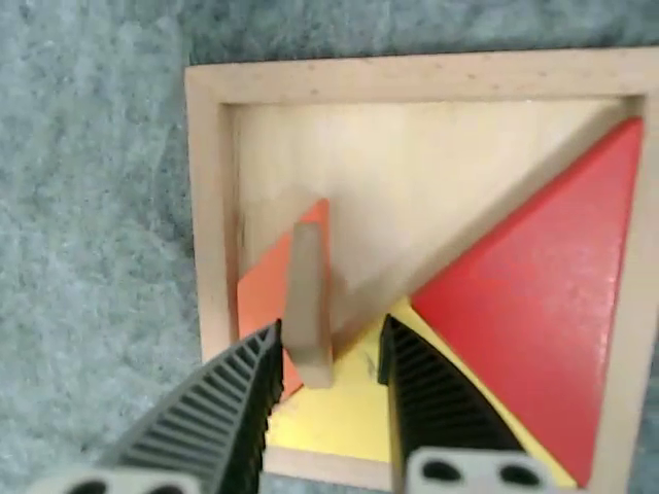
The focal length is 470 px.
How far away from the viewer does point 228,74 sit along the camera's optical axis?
10.8cm

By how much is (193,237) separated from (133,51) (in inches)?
2.03

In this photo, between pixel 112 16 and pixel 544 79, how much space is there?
0.351ft

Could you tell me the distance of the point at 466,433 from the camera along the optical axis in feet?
0.266

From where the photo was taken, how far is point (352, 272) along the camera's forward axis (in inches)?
4.90

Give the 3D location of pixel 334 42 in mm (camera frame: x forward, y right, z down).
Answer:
(116, 4, -49)

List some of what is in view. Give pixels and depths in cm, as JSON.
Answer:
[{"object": "wooden tray", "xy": [206, 206], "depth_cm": 12.0}, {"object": "red triangle", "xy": [535, 288], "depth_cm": 11.3}, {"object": "yellow triangle", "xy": [338, 412], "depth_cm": 12.9}]

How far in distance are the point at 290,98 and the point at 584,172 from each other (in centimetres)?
6.7

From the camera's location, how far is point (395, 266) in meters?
0.125

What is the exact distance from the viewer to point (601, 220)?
0.104 m

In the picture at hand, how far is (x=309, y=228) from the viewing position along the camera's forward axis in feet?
0.386

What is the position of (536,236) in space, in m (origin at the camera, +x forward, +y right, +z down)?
(0.108, 0.050, -0.001)

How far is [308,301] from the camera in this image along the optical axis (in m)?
0.108

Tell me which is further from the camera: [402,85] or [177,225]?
[177,225]

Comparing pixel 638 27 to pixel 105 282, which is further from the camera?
pixel 105 282

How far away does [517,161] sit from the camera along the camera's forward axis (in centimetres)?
11.1
